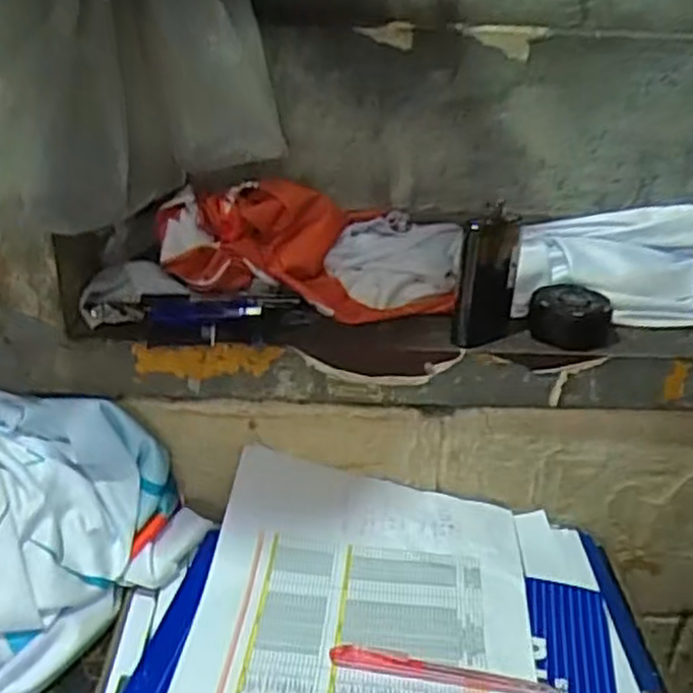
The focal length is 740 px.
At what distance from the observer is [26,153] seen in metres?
0.430

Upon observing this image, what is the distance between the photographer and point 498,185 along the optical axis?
1.833ft

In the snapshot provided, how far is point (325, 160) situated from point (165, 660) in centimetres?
34.9

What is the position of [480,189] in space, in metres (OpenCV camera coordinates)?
(0.102, -0.119, 0.562)

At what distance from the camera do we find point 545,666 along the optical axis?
0.456 meters

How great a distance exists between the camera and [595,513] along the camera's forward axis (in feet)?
1.976

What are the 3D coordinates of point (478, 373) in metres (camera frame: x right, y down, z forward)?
(0.094, 0.019, 0.527)

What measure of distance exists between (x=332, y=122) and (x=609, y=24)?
199 mm

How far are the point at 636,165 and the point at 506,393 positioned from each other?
196mm

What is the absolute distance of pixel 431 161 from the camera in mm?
541

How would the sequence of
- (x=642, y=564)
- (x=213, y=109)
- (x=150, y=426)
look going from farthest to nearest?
1. (x=642, y=564)
2. (x=150, y=426)
3. (x=213, y=109)

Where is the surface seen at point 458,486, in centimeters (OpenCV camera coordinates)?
(8.9, 11.0, 58.4)

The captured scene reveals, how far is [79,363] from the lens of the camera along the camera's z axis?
51.6cm

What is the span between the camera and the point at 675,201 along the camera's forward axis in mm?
563

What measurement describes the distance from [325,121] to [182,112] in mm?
100

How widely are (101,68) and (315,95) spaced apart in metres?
0.144

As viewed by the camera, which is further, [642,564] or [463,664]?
[642,564]

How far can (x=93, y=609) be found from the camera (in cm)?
49.2

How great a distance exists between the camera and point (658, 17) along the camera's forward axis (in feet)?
1.670

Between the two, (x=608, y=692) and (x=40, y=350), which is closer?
(x=608, y=692)

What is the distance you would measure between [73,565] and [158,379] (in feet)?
0.445

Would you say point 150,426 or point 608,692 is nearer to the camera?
point 608,692

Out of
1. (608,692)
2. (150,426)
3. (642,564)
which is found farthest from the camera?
(642,564)
